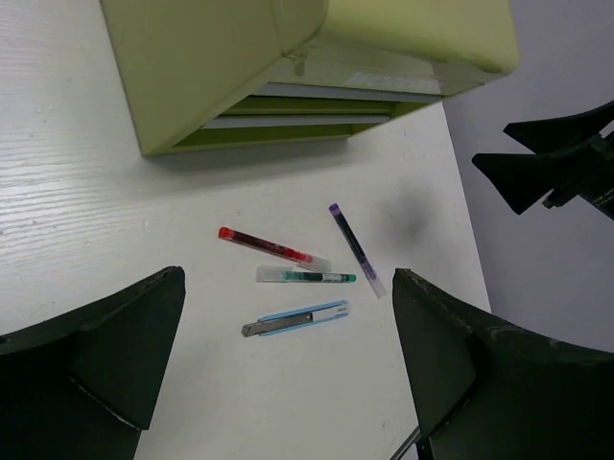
Estimate the true distance between point (470, 357) and point (224, 410).
Answer:
Close to 29.1 cm.
Is point (95, 337) or is point (241, 16) the farther one from the camera?
Answer:
Point (241, 16), I'd say.
What distance separates point (553, 307) from point (245, 51)?
Answer:
The distance is about 76.2 cm.
I need the actual distance from point (241, 16) to point (576, 171), not the on-screen one.
Answer:
~32.6 cm
